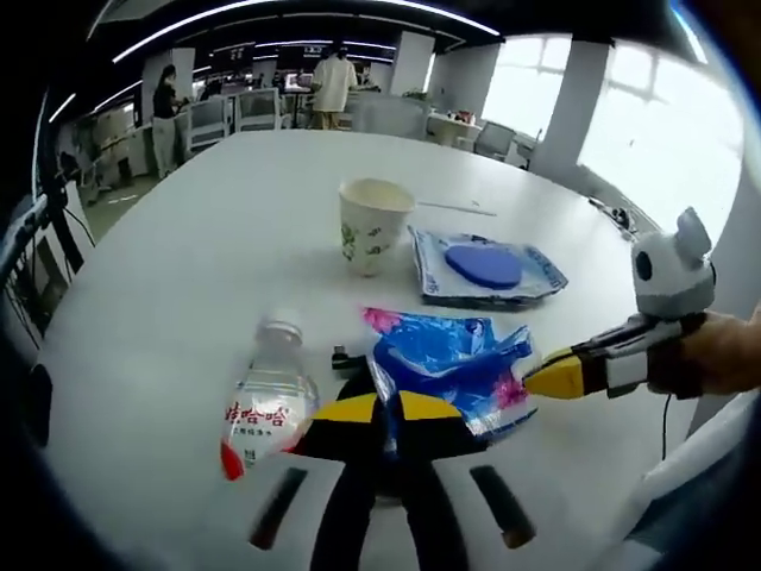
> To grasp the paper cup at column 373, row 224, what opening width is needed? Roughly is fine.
Roughly 6 cm.
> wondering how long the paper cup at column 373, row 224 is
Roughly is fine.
Approximately 10 cm.
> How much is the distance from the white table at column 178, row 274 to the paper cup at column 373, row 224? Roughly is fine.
Around 22 cm.
